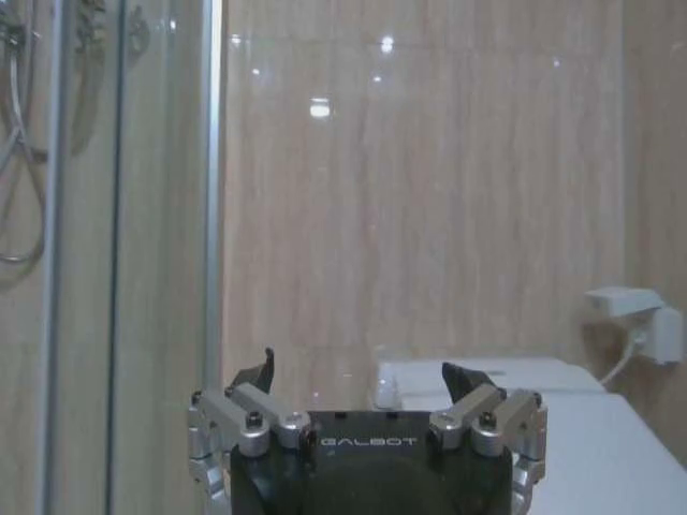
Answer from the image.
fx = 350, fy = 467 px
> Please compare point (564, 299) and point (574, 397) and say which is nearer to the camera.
point (574, 397)
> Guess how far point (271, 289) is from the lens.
approx. 86.9 centimeters
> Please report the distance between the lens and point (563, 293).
approx. 89.1 centimeters
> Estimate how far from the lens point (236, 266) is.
approx. 86.5 centimeters
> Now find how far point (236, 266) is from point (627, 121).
approx. 106.7 centimeters
